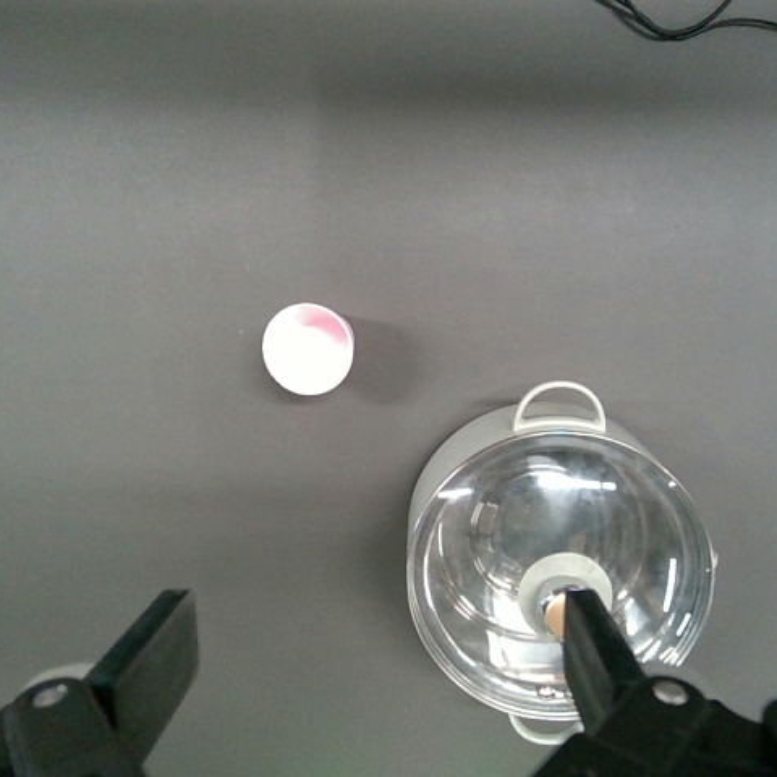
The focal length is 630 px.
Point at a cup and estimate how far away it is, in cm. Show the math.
Location: (309, 347)
Opposite edges: (308, 303), (308, 395)
Size in pixels = 395 − 303 = 92 px
True size ≈ 8.0 cm
Depth = focal length × true size / size in pixels = 630 × 8.0 / 92 = 54.8 cm
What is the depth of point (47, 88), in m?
0.586
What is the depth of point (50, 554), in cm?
65.2
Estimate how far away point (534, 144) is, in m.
0.575
